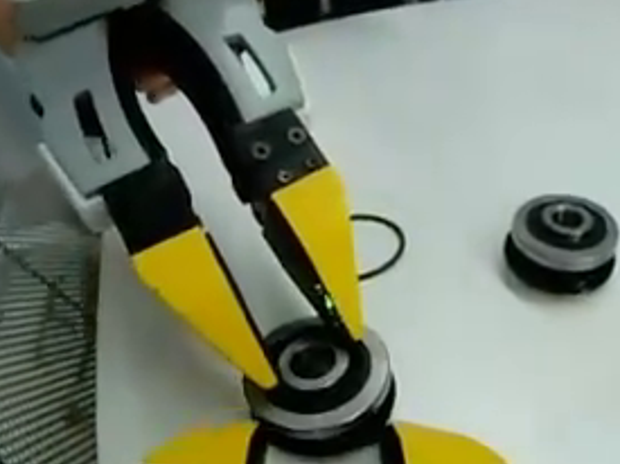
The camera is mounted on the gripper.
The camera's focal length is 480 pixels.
What's the depth of the wheel at pixel (319, 386) in this frame, in centimeters?
12
What's the camera depth reading for pixel (328, 185), in centimeters?
13
Pixel (244, 379) or pixel (551, 165), farther from camera?
pixel (551, 165)
